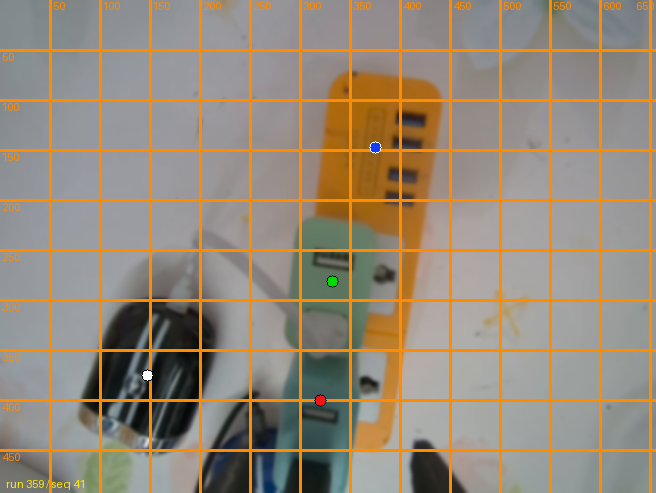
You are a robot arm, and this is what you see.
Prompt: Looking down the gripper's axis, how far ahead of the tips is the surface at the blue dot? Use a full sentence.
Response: In the gripper's forward direction, the gap from the tips to the surface at the blue dot measures 9cm.

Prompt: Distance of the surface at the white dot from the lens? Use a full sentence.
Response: The depth of the surface at the white dot is 16cm.

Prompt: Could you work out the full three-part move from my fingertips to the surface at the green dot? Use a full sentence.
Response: The TCP reaches the surface at the green dot after a tool-frame translation of 0cm left, 3cm up and 4cm forward.

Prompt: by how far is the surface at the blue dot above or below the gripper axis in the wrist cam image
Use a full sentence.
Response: In the gripper's frame, the surface at the blue dot sits relative to its pointing line, up or down, at 7cm up.

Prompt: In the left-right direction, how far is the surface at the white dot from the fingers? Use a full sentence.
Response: Compared with the fingertips, the surface at the white dot sits off to the side by 10cm left.

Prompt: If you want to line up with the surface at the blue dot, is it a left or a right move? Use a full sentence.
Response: To bring the tool in line with the surface at the blue dot, nudge it right.

